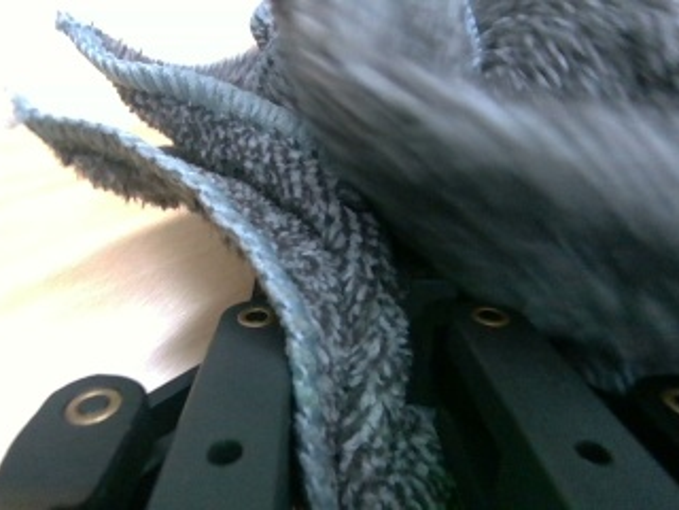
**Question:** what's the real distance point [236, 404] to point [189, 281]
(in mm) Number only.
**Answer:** 99

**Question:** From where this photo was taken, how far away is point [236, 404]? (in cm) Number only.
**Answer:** 5.8

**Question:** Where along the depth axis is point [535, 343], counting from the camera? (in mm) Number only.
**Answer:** 71

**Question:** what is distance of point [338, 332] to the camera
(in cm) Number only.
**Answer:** 7.7

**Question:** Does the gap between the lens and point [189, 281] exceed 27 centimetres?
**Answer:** no

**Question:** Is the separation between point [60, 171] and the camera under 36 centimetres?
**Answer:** yes

